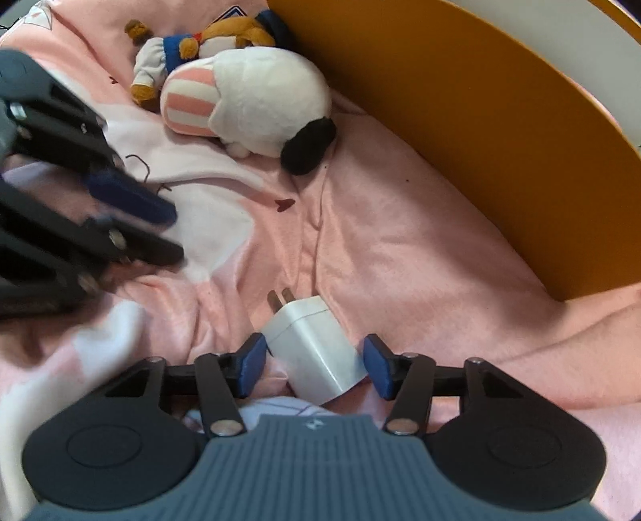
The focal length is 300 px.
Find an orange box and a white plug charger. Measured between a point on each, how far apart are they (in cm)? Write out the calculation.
Orange box: pixel (501, 132), depth ≈ 10.7 cm
White plug charger: pixel (309, 341), depth ≈ 14.8 cm
Difference across the image ≈ 13.2 cm
Depth difference = 14.8 − 10.7 = 4.1 cm
Distance = √(difference across the image² + depth difference²) = √(13.2² + 4.1²) = 13.8 cm
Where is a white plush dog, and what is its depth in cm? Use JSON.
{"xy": [257, 100], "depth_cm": 15.3}
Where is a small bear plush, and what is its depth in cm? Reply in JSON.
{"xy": [192, 44], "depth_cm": 15.7}
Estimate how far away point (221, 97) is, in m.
0.153
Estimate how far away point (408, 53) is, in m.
0.116
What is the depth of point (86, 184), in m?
0.108
